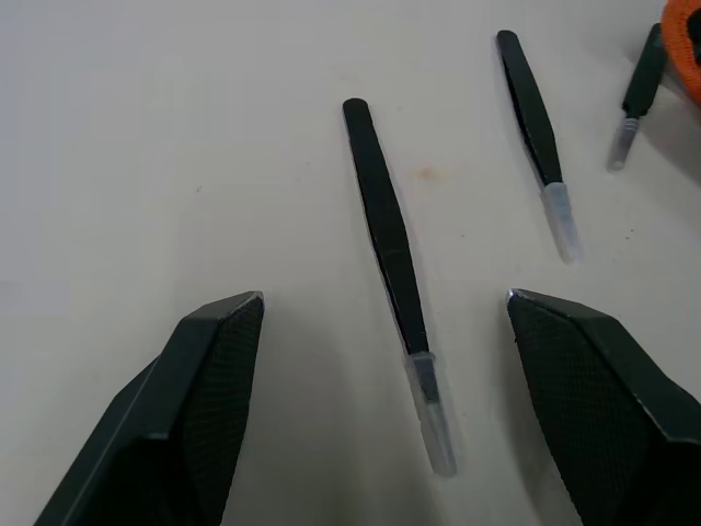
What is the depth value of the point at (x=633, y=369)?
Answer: Its depth is about 6.3 centimetres.
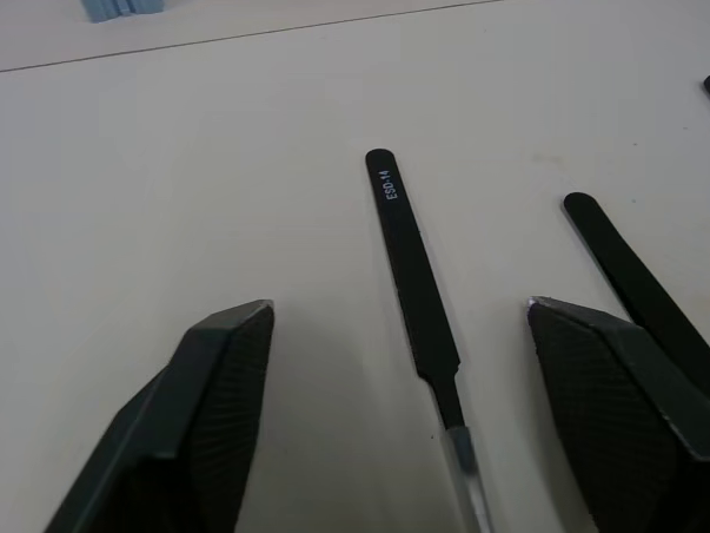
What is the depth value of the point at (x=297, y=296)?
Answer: Its depth is about 10.6 centimetres.
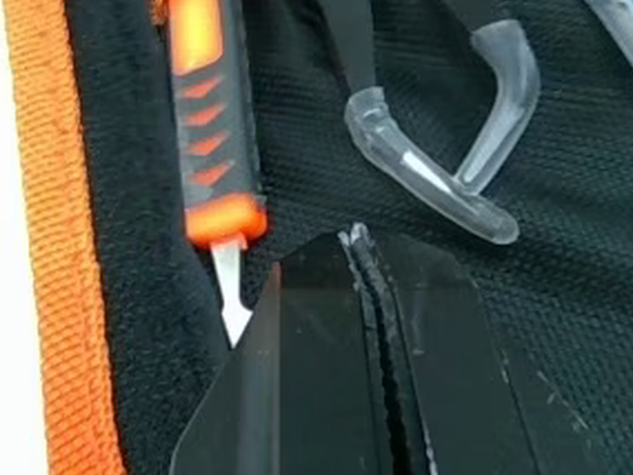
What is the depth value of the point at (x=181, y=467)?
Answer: Its depth is about 6.7 centimetres.
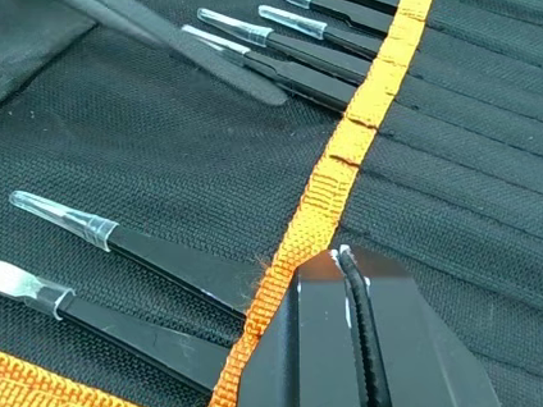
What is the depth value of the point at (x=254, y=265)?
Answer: Its depth is about 10.9 centimetres.
